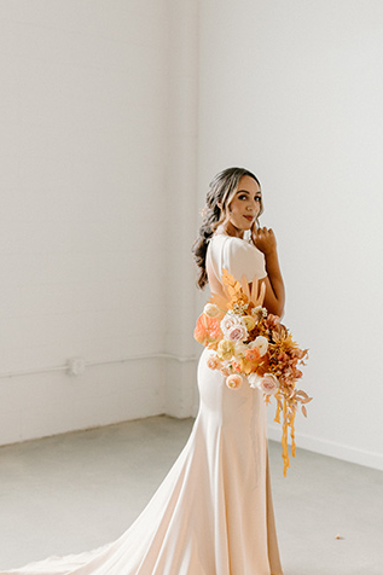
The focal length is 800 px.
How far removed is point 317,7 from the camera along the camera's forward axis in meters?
5.45

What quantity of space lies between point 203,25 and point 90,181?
1.53 m

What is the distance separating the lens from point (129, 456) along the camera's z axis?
5.39 m

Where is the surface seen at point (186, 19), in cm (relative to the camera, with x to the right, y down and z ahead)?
(-4, -208, 625)

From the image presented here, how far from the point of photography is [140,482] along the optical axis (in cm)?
484

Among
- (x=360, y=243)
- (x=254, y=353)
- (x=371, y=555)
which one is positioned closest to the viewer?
(x=254, y=353)

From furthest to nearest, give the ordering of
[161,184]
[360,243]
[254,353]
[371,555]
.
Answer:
[161,184], [360,243], [371,555], [254,353]

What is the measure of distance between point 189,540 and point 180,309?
345 centimetres

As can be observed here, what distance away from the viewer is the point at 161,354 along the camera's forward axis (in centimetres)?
655

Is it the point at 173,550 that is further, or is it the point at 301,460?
the point at 301,460

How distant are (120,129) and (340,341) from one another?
2.32 meters

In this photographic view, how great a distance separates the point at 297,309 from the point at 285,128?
1.28 meters

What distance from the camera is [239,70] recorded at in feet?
19.6

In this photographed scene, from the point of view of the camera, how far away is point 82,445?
18.5 ft

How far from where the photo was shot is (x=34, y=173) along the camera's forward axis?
5634 mm

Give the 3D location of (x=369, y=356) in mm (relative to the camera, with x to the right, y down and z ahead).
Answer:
(1171, 458, 5275)

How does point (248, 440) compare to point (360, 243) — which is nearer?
point (248, 440)

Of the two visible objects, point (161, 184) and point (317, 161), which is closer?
point (317, 161)

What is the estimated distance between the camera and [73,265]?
5.91 metres

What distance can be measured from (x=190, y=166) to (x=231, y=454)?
3630 millimetres

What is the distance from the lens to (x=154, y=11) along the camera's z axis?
631 centimetres

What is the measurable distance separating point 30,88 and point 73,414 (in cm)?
238

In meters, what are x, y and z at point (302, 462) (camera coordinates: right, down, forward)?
(0.74, 1.17, 5.34)
